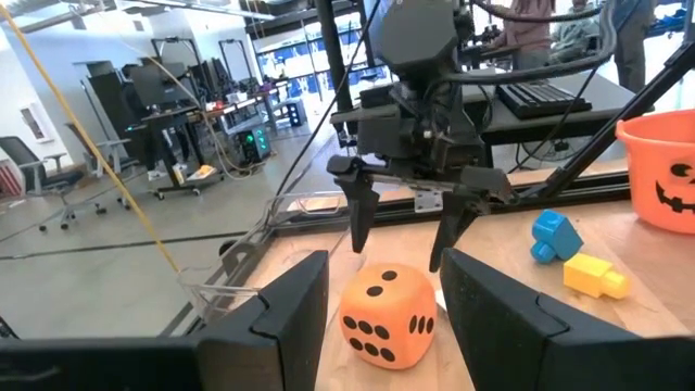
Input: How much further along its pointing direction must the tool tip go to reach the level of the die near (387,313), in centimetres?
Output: About 17.5 centimetres.
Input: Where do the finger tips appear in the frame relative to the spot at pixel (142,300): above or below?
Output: Above.
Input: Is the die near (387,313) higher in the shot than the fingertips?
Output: No.
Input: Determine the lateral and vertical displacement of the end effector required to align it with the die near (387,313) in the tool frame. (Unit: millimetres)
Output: 24 millimetres right and 157 millimetres down.
